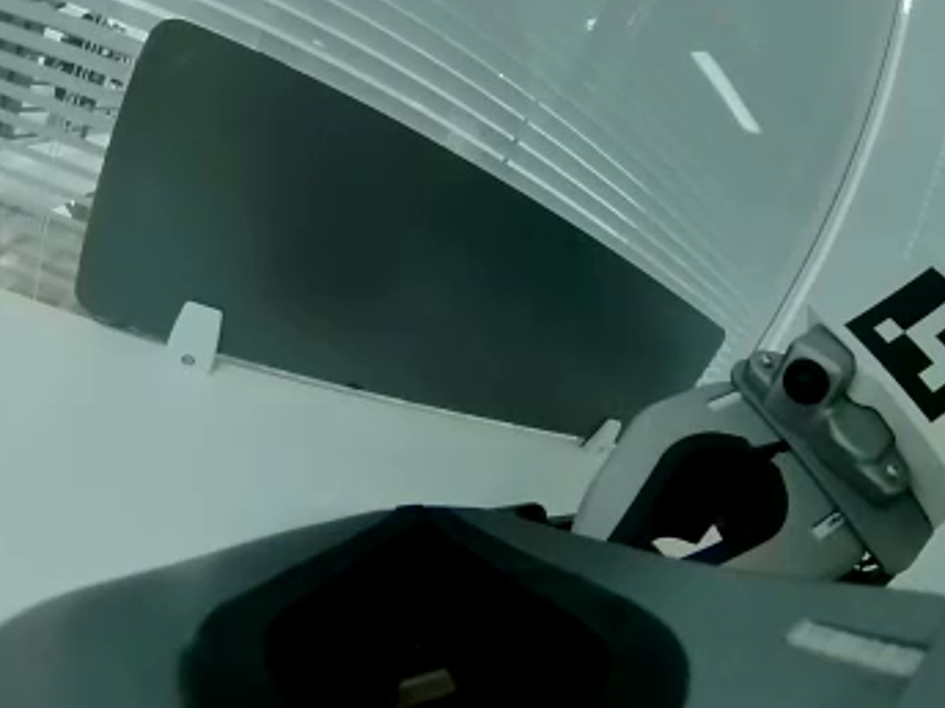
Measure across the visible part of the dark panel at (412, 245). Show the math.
True span ~ 23.2 cm
Endpoints: (356, 387), (450, 153)
Span in pixels = sqrt((450 - 356)**2 + (387 - 153)**2) = 252 px
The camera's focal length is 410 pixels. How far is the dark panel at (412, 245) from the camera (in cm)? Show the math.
Distance from the camera = focal length * true span / span in pixels = 410 * 23.2 / 252 = 37.7 cm
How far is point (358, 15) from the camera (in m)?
0.294
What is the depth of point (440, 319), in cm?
39.4
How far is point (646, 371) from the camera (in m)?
0.542
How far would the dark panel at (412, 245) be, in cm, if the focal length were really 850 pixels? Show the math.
Distance from the camera = focal length * true span / span in pixels = 850 * 23.2 / 252 = 78.3 cm
